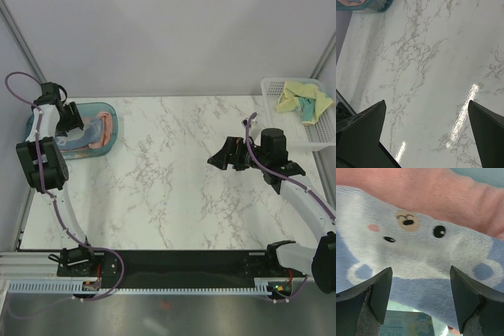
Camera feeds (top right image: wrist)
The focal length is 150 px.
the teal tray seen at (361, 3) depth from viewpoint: 47.9 cm
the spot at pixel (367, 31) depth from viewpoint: 57.8 cm
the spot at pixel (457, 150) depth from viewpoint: 29.8 cm
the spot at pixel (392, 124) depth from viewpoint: 43.1 cm
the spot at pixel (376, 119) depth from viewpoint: 12.5 cm
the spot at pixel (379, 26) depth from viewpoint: 53.1 cm
